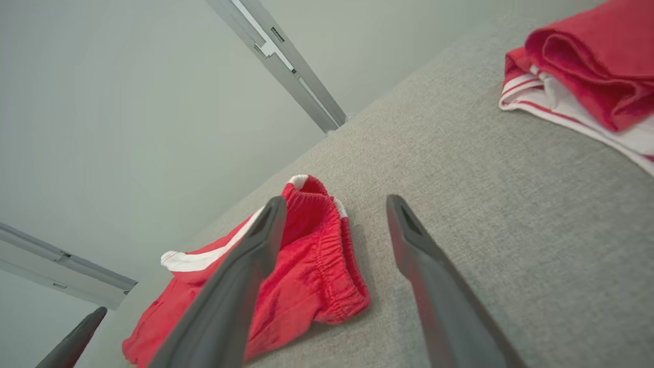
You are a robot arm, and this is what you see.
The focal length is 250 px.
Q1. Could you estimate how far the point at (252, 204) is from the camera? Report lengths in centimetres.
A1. 37.7cm.

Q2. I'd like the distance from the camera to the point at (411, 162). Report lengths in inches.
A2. 8.2in.

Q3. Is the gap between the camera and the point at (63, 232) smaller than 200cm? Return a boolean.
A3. True

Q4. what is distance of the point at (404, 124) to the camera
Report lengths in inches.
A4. 9.9in.

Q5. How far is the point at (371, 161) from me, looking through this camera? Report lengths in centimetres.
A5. 24.3cm.

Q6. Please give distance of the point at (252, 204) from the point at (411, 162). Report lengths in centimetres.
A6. 25.3cm.

